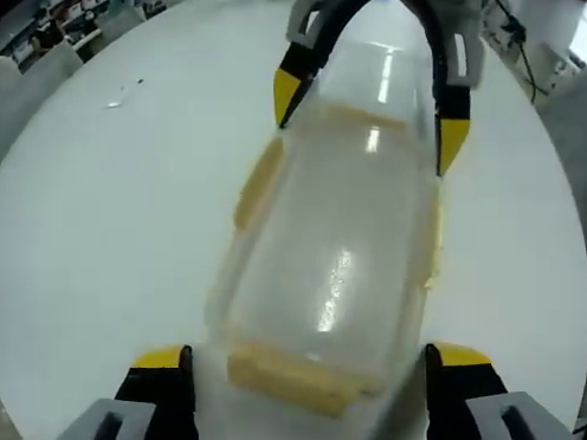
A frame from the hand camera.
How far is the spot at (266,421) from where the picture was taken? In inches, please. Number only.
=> 3.8
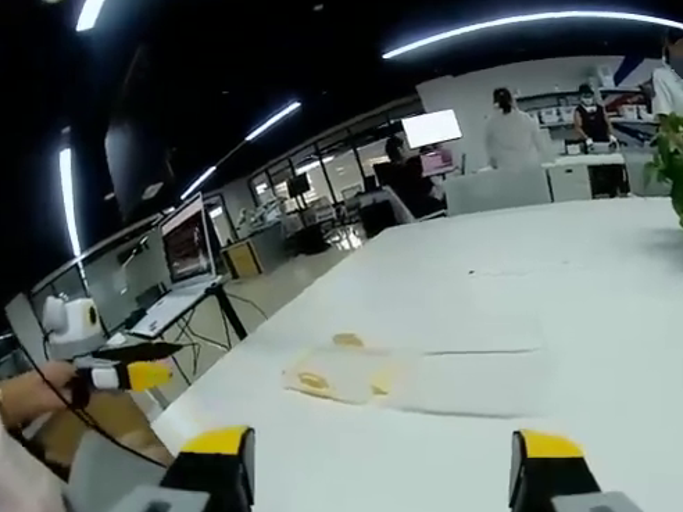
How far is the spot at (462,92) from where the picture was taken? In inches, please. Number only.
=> 160.0
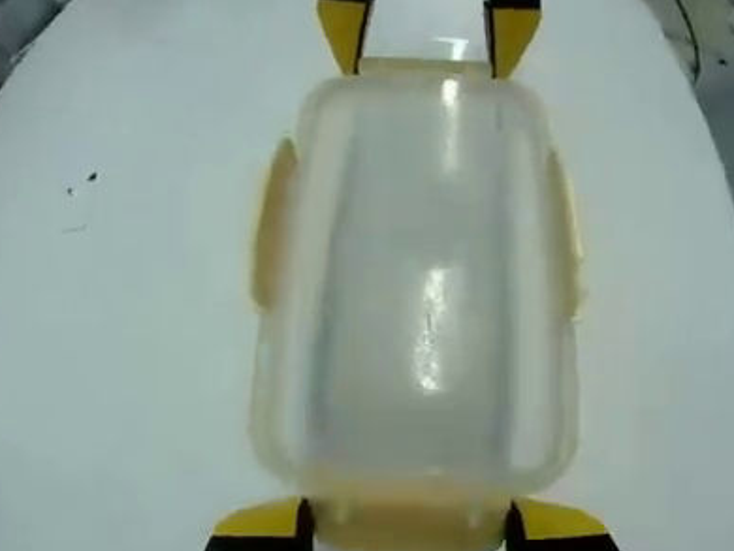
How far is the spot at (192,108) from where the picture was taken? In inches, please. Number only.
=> 12.8
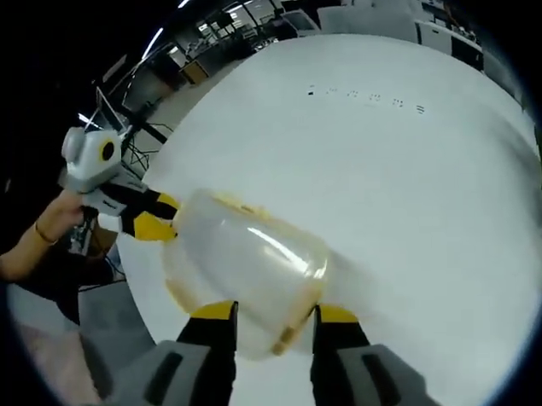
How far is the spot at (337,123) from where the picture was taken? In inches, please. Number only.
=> 9.7
